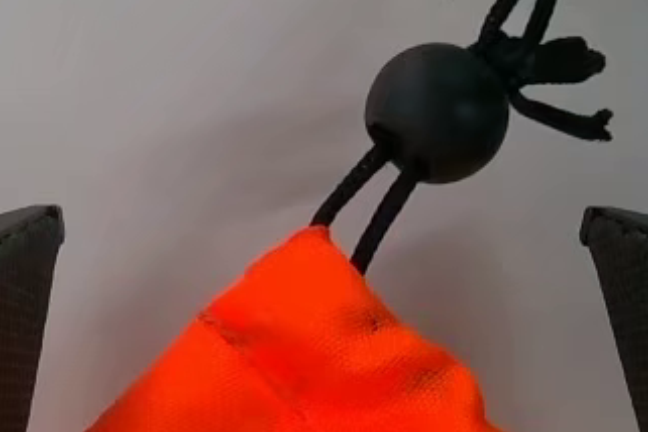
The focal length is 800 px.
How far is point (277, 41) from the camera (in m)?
0.131
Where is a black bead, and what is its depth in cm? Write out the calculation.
Position in the image: (435, 103)
Edge pixels: (389, 62), (488, 161)
Apparent size = √((488 - 389)² + (161 - 62)²) = 140 px
Actual size ≈ 1.8 cm
Distance from the camera = focal length · actual size / apparent size = 800 · 1.8 / 140 = 10.3 cm
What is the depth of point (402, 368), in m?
0.089
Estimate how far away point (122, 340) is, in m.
0.109
